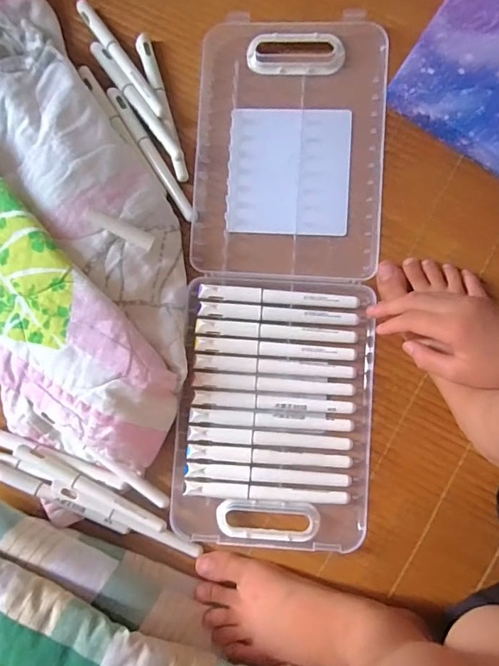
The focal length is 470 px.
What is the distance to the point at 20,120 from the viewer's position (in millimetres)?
399

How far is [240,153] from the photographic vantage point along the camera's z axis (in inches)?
16.44

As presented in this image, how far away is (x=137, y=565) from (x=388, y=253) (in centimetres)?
33.2

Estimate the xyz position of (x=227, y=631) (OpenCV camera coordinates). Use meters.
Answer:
(-0.017, 0.237, 0.359)

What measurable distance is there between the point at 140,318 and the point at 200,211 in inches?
4.23

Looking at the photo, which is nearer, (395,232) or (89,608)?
(89,608)

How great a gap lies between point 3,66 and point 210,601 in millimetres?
462

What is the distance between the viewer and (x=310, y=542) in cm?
36.4

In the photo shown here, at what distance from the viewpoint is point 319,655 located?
31.5 centimetres

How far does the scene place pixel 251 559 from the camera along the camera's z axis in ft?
1.225

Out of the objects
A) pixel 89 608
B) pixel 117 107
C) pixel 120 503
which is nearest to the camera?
pixel 89 608

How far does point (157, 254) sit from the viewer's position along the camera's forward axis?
0.391m

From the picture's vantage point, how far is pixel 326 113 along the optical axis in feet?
1.348

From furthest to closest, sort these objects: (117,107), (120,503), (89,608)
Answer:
(117,107) > (120,503) > (89,608)

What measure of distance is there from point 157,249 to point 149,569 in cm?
26.3

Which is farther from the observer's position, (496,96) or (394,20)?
(394,20)

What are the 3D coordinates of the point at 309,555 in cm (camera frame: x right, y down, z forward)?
(5.1, 18.9, 38.3)

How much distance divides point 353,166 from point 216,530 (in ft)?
1.076

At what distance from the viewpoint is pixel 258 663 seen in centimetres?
34.9

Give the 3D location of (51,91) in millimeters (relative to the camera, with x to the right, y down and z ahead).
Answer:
(-158, -193, 402)

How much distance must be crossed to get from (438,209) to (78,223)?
0.956 feet

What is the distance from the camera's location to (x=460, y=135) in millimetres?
365

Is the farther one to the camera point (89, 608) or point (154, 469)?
point (154, 469)
